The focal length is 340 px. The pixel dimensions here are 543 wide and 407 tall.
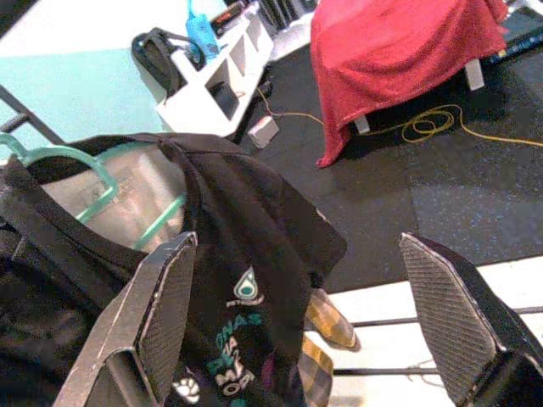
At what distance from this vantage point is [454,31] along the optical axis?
3.477 feet

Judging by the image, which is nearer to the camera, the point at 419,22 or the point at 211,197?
the point at 211,197

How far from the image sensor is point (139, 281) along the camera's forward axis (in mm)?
86

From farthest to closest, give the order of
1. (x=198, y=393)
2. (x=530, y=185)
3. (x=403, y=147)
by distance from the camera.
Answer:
1. (x=403, y=147)
2. (x=530, y=185)
3. (x=198, y=393)

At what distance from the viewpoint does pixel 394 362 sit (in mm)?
845

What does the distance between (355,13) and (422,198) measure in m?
0.698

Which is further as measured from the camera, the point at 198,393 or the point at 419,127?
the point at 419,127

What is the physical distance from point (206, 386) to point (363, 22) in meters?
1.244

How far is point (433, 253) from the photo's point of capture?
0.304 feet

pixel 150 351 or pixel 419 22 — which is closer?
pixel 150 351

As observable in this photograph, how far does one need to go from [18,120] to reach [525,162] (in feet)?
4.131

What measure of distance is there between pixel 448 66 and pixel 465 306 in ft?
4.155

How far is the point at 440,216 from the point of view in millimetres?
1070

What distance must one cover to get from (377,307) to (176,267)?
95.5cm

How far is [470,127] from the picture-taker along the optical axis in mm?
1263

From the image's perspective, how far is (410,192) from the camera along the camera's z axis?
1209 millimetres

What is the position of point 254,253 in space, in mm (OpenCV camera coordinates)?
(-23, 68, 440)

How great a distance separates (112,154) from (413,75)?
1.119m

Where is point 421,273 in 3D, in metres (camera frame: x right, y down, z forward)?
(0.044, 0.022, 0.102)

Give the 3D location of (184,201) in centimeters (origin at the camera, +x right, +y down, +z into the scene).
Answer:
(-9.0, 0.1, 35.4)

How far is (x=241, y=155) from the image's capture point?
43.2 centimetres

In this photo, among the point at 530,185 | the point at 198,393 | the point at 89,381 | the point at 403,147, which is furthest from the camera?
the point at 403,147

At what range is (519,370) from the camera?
6.8 centimetres
